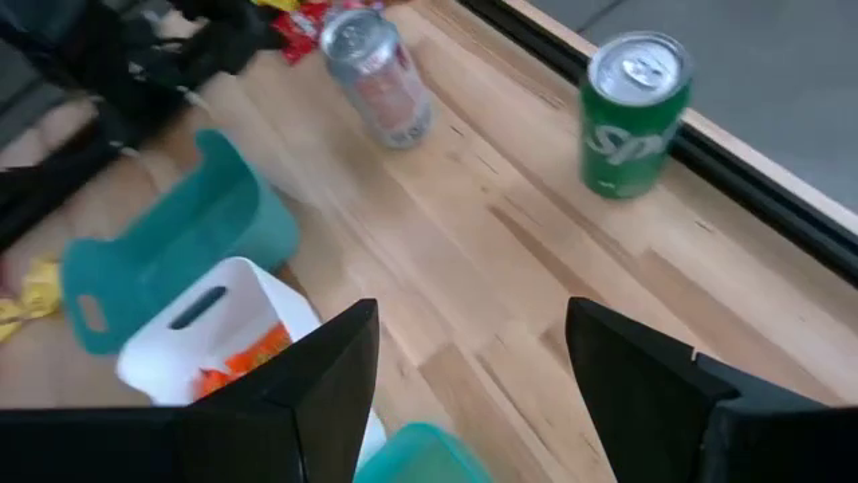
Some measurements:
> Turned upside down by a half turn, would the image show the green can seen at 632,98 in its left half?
Yes.
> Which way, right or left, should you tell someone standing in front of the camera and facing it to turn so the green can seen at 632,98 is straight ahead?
Left.
